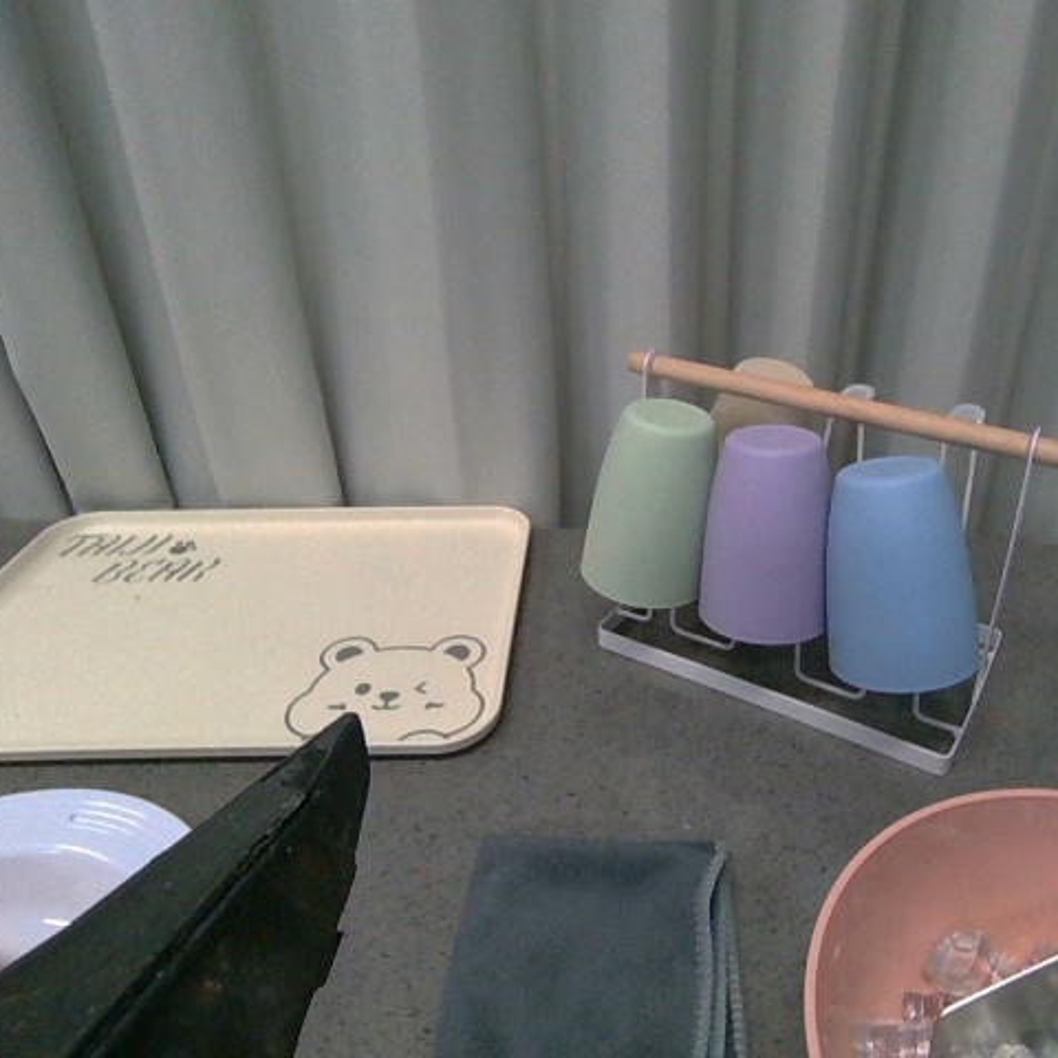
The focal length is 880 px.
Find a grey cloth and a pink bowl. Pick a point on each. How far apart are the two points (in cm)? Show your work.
Grey cloth: at (589, 951), depth ≈ 37.2 cm
Pink bowl: at (968, 929), depth ≈ 34.5 cm
Offset in the image plane ≈ 15.3 cm
Depth offset = 37.2 − 34.5 = 2.7 cm
Total distance = √(offset in the image plane² + depth offset²) = √(15.3² + 2.7²) = 15.5 cm
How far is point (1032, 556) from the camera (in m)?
0.671
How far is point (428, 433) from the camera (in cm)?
67.5
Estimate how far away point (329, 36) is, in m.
0.541
